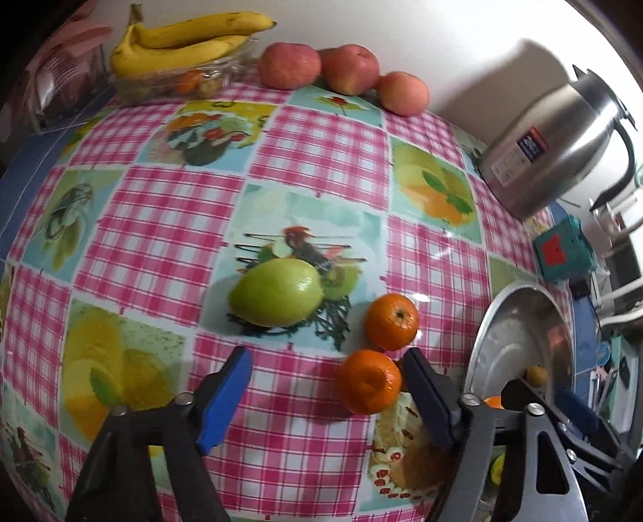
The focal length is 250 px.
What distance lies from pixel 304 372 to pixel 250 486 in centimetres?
9.2

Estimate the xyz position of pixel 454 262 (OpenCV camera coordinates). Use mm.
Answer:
(121, -19, 209)

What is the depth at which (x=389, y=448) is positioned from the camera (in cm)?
14.5

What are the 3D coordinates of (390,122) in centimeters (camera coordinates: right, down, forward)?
(8.3, -20.6, 26.1)

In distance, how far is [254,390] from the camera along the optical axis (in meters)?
0.14

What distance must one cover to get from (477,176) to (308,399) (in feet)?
1.14

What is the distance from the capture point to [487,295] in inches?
8.23

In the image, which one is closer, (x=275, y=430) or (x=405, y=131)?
(x=275, y=430)

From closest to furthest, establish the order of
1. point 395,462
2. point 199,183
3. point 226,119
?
point 395,462
point 199,183
point 226,119

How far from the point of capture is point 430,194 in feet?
0.75

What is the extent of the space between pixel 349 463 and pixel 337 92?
40.5 cm

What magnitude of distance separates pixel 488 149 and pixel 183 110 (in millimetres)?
411

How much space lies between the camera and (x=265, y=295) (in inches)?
5.04

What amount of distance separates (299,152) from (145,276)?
0.550 ft

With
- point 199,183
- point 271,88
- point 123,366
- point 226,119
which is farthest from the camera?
point 271,88

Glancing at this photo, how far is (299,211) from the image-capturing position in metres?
0.19

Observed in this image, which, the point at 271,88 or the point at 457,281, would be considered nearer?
the point at 457,281

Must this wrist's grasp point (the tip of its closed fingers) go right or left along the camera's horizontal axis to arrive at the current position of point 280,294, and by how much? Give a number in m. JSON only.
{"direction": "left", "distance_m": 0.024}

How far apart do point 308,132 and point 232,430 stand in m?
0.26

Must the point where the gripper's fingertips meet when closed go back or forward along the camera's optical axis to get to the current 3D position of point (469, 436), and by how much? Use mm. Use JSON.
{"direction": "back", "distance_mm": 75}

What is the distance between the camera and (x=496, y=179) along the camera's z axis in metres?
0.26

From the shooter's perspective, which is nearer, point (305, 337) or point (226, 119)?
point (305, 337)

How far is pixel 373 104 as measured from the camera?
273mm

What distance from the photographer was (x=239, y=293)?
0.426ft

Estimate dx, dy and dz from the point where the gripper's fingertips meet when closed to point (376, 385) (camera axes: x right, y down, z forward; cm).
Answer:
(2.8, 2.2, -0.4)

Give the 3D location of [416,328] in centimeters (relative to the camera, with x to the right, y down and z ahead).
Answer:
(5.9, 3.0, 15.0)

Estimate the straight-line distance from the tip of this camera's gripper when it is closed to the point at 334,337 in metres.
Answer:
0.03
